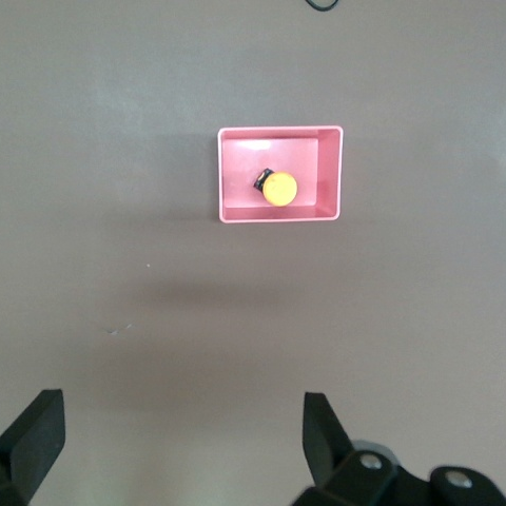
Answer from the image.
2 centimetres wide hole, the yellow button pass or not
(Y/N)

N.

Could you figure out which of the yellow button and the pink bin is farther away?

The pink bin.

